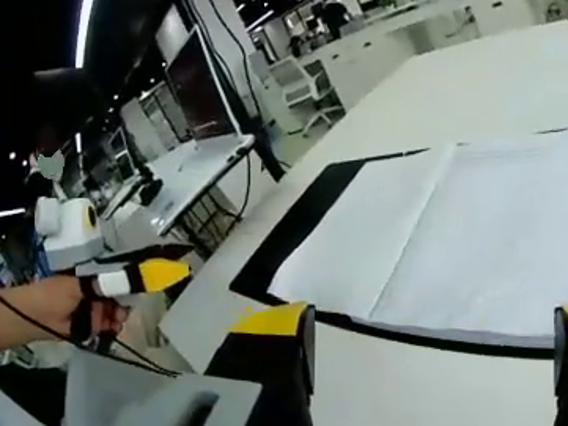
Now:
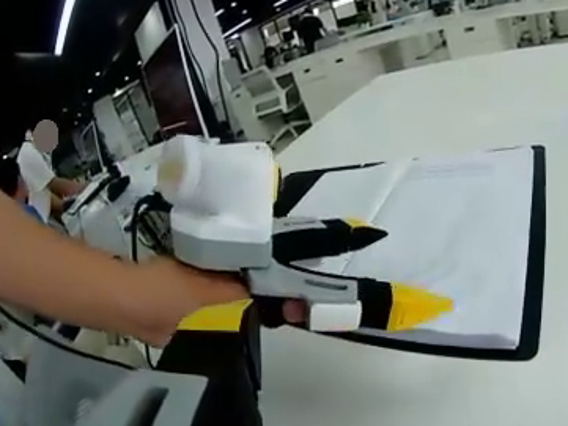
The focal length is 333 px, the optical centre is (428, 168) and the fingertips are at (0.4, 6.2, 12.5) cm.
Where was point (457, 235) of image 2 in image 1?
[513, 225]
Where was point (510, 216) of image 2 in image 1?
[564, 202]
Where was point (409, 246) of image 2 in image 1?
[464, 238]
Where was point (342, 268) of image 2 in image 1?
[393, 264]
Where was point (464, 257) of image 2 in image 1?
[523, 248]
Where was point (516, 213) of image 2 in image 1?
out of view
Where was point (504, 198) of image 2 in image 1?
[557, 184]
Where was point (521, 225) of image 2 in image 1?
out of view
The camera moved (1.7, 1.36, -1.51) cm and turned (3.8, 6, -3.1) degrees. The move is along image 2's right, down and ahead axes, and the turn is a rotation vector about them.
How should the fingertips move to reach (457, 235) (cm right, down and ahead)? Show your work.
In image 1: (513, 225)
Lens distortion: too large to triangulate
Depth by eye ≈ 33.5 cm
Right of the camera ≈ 2.9 cm
Down from the camera ≈ 6.9 cm
From the fingertips = (right, down, depth) - fingertips = (2.9, 6.9, 33.5) - (0.4, 6.2, 12.5) = (2.5, 0.7, 21.0) cm
Would the fingertips close on that exact spot? no
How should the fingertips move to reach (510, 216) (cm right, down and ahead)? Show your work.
In image 1: (564, 202)
Lens distortion: too large to triangulate
Depth by eye ≈ 34.0 cm
Right of the camera ≈ 8.6 cm
Down from the camera ≈ 5.1 cm
From the fingertips = (right, down, depth) - fingertips = (8.6, 5.1, 34.0) - (0.4, 6.2, 12.5) = (8.2, -1.1, 21.5) cm
Would the fingertips close on that exact spot? no
